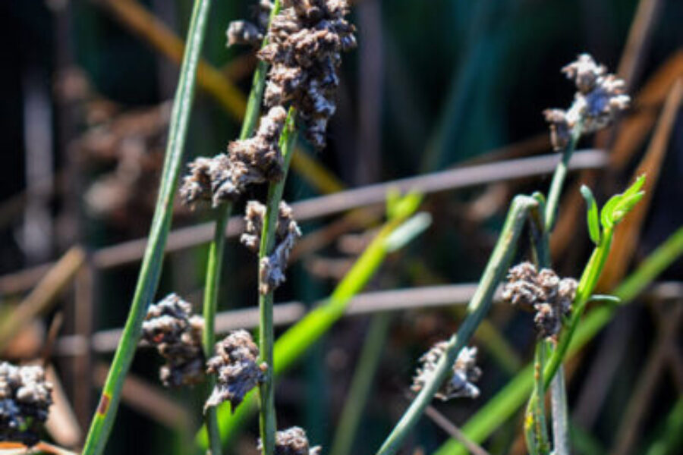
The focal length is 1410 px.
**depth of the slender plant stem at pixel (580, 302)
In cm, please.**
Along the camera's viewing axis, the slender plant stem at pixel (580, 302) is 21.5 cm out.

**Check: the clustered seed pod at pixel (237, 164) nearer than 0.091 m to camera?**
No

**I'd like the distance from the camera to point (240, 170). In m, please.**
Looking through the camera, point (240, 170) is about 0.203 m away.

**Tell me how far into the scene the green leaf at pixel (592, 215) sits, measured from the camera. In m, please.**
In this image, the depth of the green leaf at pixel (592, 215) is roughly 0.214 m.

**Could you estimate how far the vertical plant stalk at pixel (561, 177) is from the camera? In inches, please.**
The z-distance from the camera to the vertical plant stalk at pixel (561, 177) is 9.1 in.

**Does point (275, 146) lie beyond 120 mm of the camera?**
Yes

